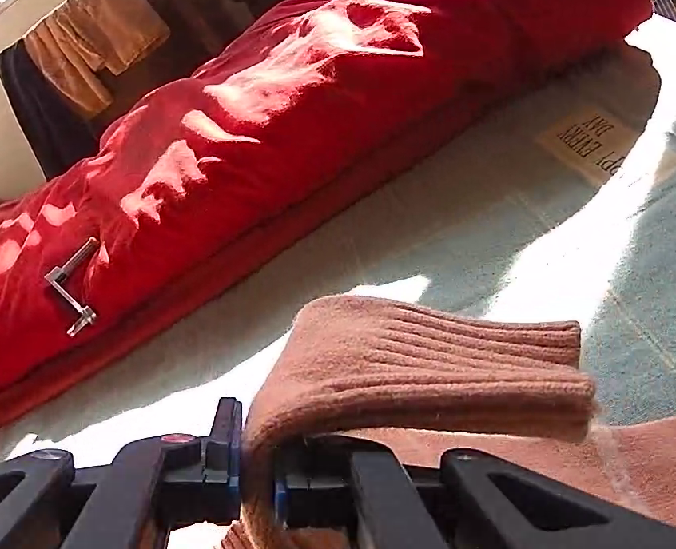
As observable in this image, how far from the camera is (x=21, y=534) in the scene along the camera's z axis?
62mm

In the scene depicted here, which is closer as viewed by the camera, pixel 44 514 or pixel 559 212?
pixel 44 514

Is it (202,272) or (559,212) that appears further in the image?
(202,272)

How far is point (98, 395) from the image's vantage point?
57.3cm

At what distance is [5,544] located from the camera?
0.190ft

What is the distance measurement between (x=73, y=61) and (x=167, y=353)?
1228 mm

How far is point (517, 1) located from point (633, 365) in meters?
0.389

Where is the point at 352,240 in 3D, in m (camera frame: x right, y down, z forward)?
(0.014, -0.032, 0.553)

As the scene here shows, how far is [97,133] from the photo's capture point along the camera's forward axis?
5.061ft

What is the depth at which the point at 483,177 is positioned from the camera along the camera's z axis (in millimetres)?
533

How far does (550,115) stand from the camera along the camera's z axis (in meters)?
0.553

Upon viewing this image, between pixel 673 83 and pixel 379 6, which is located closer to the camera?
pixel 673 83

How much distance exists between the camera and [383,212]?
1.852ft

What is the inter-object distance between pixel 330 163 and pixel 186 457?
50.3 cm

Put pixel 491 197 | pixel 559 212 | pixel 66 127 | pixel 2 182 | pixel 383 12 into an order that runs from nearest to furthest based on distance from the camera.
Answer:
pixel 559 212 → pixel 491 197 → pixel 383 12 → pixel 66 127 → pixel 2 182

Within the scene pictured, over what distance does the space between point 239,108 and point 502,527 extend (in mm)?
594

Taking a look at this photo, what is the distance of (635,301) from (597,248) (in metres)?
0.062

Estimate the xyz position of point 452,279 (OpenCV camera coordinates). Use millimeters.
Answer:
(88, 4, 453)

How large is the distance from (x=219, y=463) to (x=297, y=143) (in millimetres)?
495

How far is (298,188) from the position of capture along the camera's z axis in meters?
0.586

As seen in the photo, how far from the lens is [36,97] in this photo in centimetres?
148.3

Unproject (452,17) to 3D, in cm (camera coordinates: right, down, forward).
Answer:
(11.9, -25.1, 54.3)

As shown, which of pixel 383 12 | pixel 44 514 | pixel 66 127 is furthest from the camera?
pixel 66 127
